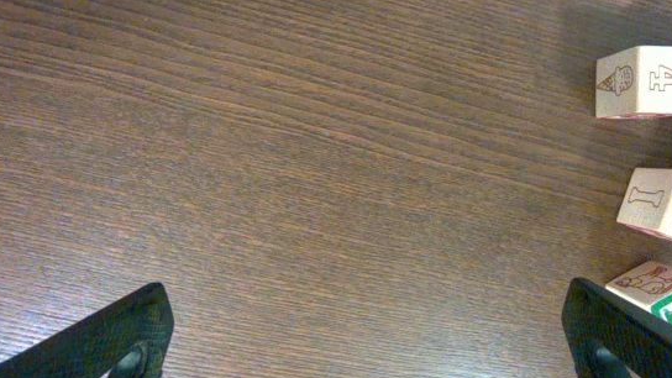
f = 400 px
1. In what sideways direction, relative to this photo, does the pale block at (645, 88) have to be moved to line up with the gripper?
Left.
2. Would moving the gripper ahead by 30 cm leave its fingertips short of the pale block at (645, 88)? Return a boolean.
False
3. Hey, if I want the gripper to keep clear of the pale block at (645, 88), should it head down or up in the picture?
Down.
